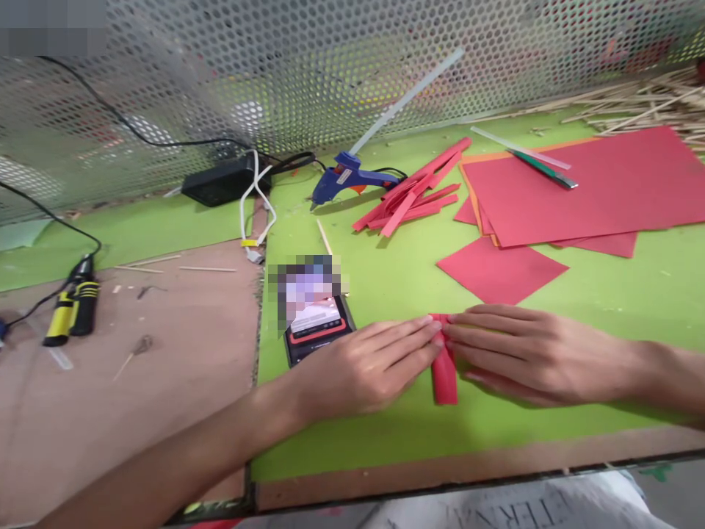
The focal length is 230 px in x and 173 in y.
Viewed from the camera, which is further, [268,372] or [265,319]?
[265,319]

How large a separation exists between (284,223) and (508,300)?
1.134 feet

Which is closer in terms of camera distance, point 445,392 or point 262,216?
point 445,392

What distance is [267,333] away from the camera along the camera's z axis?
0.985ft

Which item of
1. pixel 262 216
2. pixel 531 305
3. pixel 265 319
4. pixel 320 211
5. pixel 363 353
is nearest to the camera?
pixel 363 353

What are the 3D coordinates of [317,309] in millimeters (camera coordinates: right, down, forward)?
(-39, 70, 284)

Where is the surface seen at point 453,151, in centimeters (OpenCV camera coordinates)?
(16.2, -24.1, 35.1)

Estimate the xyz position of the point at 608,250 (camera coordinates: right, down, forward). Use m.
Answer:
(0.294, -0.022, 0.215)

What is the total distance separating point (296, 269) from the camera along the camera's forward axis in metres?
0.330

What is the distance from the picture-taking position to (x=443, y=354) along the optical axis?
0.217m

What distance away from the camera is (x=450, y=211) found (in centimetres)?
31.0

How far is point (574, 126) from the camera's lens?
0.319m

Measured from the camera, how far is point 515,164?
0.313 metres

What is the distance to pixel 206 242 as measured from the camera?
1.494 ft

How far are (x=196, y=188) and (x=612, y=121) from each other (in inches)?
26.82

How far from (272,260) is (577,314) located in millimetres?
378

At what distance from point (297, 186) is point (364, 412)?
0.427 meters

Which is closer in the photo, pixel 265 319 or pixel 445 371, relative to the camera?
pixel 445 371

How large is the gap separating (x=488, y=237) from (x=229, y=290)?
1.215 feet

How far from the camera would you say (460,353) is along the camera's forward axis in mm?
197

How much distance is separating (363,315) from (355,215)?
198 mm

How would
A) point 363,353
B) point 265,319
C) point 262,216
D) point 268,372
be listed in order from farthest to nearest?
point 262,216
point 265,319
point 268,372
point 363,353

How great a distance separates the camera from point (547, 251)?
0.778 feet
